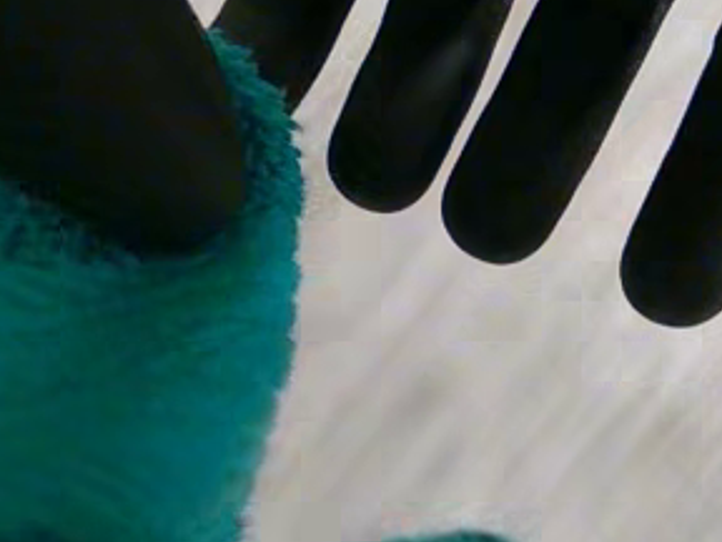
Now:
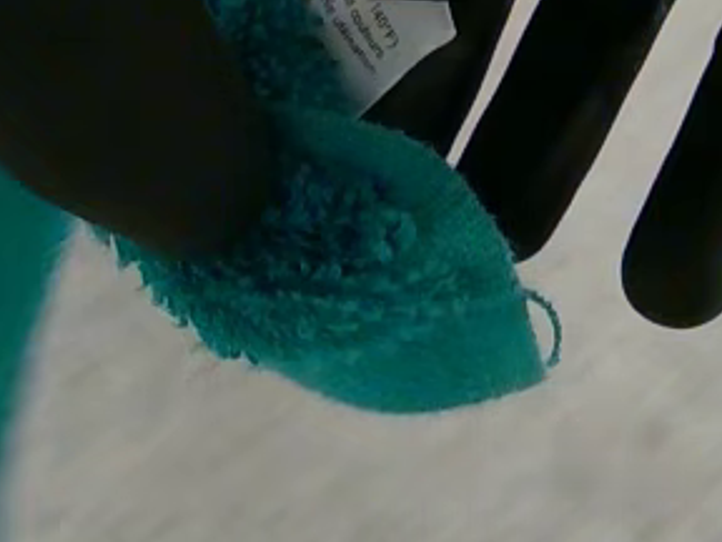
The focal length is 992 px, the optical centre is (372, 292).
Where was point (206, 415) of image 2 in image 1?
[654, 507]
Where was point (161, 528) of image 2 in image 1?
out of view
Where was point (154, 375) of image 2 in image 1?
[588, 467]
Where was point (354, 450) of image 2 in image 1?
out of view
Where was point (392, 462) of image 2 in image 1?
out of view
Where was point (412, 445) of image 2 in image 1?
out of view
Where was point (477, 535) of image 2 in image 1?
out of view
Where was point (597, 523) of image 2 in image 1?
out of view
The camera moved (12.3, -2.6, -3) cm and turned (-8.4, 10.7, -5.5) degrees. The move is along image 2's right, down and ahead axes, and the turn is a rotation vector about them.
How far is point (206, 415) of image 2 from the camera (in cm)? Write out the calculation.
Same point in image 1: (654, 507)
Lens distortion: small
Without the rotation = (654, 507) rotated by (8.4, -10.7, 5.5) degrees = (444, 370)
Parallax in x = 444 - 206 = 238 px
Pixels from centre = 444 - 372 = 72 px
Depth = (focal length * move right - pixels from centre * move ahead) / parallax = (992 * 12.3 - 72 * (-3)) / 238 = (12201.6 - (-216)) / 238 = 12417.6 / 238 = 52.2 cm
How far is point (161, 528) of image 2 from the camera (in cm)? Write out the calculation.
Same point in image 1: out of view, so can't triangulate
Depth by eye ≈ 50.3 cm
